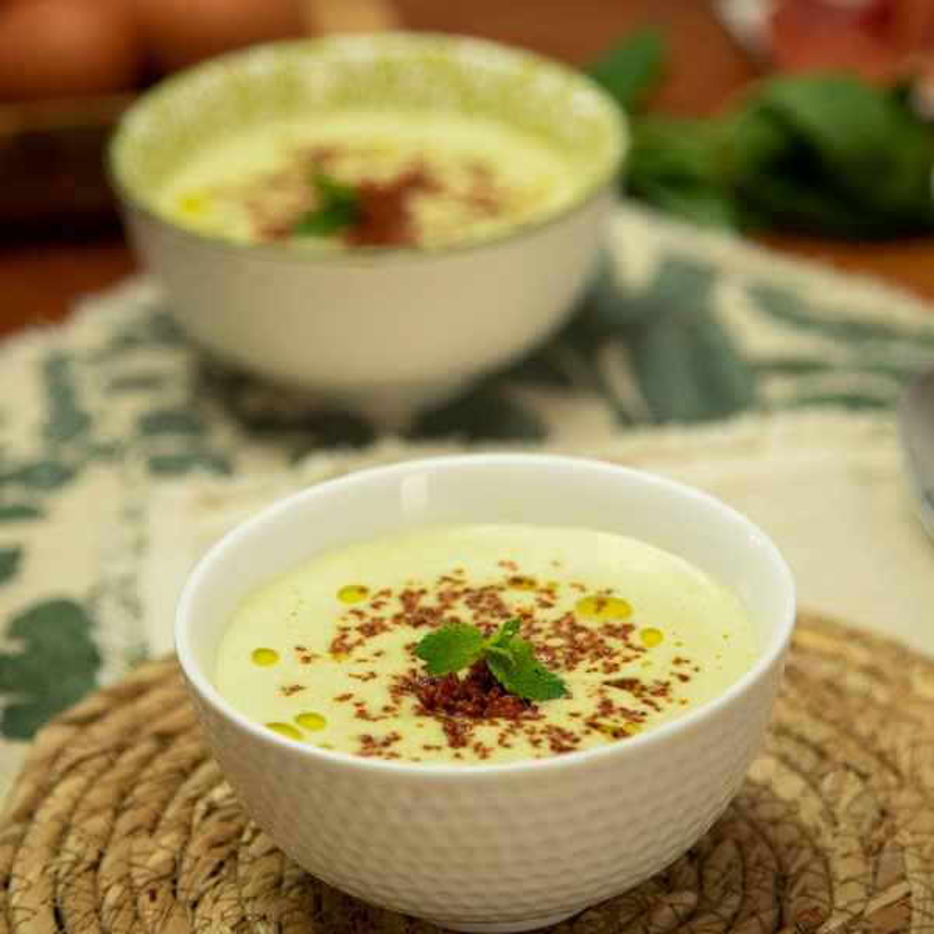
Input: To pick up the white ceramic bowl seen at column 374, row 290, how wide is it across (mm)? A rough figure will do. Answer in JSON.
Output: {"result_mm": 147}
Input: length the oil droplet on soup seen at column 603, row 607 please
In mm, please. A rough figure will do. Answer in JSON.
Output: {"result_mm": 12}
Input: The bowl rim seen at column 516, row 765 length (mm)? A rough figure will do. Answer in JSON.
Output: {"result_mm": 114}
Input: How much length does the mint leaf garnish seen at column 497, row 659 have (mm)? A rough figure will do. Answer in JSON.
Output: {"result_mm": 29}
